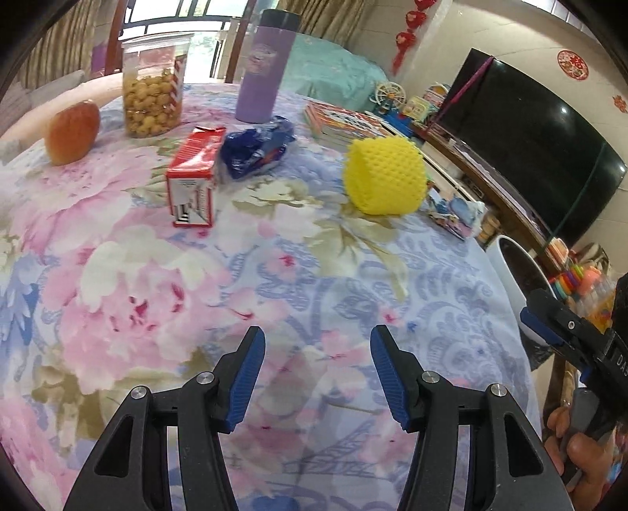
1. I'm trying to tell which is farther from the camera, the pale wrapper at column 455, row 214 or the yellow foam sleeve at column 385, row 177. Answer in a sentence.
In terms of distance to the camera, between the pale wrapper at column 455, row 214 and the yellow foam sleeve at column 385, row 177 the larger belongs to the pale wrapper.
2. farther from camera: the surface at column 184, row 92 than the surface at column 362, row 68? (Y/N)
N
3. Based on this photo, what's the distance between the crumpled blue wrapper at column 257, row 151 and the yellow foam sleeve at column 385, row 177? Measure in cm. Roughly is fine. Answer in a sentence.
The vector from the crumpled blue wrapper at column 257, row 151 to the yellow foam sleeve at column 385, row 177 has a length of 12 centimetres.
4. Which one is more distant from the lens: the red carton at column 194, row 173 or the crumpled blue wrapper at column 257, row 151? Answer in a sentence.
Between the red carton at column 194, row 173 and the crumpled blue wrapper at column 257, row 151, the greater distance from the camera belongs to the crumpled blue wrapper.
